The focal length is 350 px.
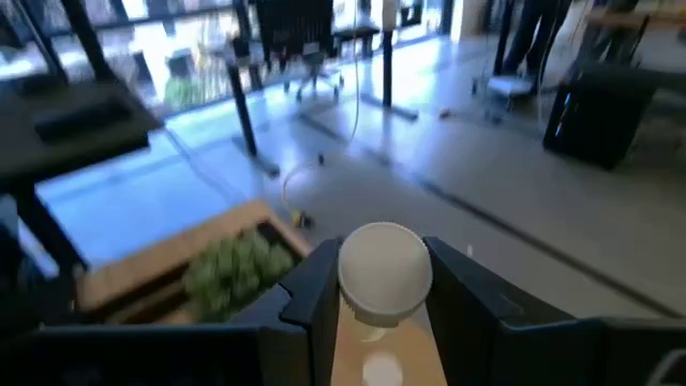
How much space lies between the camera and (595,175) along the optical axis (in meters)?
2.208

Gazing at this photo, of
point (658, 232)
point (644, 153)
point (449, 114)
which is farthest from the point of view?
point (449, 114)

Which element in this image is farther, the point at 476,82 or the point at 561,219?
the point at 476,82

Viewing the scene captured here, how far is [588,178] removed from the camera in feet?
7.153

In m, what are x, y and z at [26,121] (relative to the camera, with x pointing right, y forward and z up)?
(-0.763, 0.809, 0.169)

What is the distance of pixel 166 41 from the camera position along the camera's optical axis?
310.7 centimetres

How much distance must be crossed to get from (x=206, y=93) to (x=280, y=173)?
1.670 m

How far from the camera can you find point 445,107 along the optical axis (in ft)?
10.303

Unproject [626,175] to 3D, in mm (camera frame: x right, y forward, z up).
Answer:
(1759, 2187, 117)

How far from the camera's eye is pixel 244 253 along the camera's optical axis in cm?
43.3

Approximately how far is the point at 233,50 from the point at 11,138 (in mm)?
1585

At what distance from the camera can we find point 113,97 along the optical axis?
0.836 m

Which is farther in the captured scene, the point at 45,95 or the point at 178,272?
the point at 45,95

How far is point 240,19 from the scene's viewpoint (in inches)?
127.76

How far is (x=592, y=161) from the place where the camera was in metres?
2.338

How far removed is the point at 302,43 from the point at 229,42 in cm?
46.4

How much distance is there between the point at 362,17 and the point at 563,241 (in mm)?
2109

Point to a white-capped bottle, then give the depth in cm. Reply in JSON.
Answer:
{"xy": [385, 272], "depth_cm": 9.4}
